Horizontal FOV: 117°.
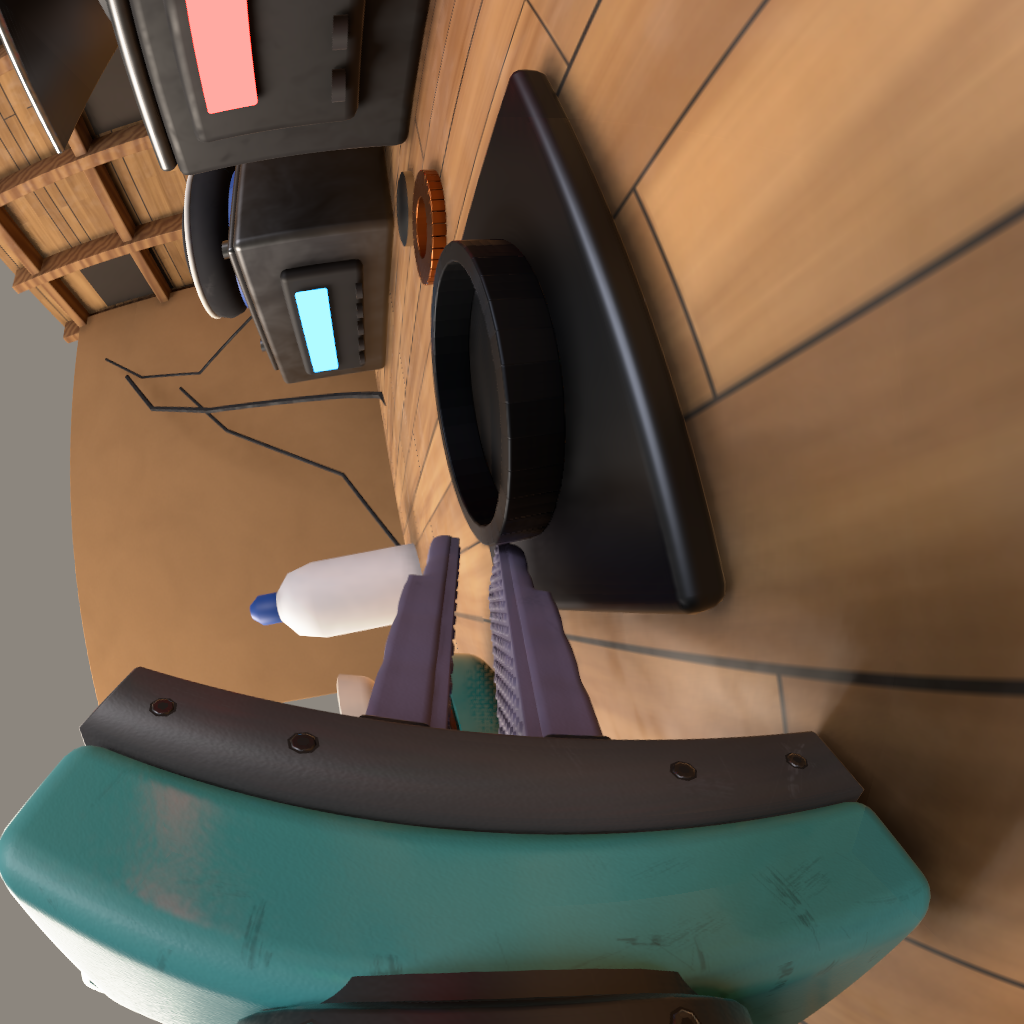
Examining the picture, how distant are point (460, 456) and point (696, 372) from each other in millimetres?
151

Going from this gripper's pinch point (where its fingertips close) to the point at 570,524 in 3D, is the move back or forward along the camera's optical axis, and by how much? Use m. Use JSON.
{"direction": "back", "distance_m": 0.050}

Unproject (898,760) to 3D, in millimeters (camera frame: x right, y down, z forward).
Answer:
(68, 44, 62)

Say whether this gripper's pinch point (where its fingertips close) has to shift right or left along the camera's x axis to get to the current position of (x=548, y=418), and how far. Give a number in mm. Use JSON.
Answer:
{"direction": "right", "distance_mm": 26}

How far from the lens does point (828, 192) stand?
0.192ft

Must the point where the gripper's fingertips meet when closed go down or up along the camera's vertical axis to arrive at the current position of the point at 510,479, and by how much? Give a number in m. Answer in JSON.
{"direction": "up", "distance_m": 0.032}

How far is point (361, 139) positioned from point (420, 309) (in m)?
0.18

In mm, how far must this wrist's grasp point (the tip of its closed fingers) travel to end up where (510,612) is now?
65

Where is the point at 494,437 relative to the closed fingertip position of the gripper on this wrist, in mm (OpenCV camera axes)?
(8, -56, 16)

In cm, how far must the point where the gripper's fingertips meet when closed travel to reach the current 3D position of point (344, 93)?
35.1

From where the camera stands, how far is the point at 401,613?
131 mm

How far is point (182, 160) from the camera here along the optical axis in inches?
11.73

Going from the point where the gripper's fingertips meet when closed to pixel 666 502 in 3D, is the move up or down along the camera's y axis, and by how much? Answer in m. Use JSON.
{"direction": "up", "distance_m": 0.025}

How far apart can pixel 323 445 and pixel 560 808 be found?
204.2 cm

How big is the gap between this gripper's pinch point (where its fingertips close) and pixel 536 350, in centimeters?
10.0

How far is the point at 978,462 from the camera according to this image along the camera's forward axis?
0.05 m

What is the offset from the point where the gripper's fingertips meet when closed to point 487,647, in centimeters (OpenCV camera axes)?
(-0.5, 9.1, 20.5)

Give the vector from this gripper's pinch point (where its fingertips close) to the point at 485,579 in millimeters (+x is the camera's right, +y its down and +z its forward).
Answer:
(-4, 27, 160)

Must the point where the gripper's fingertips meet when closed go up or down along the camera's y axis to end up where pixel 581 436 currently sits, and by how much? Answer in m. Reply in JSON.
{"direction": "up", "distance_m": 0.044}

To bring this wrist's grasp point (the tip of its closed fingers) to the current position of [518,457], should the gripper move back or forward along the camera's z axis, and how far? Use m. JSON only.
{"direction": "back", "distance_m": 0.061}
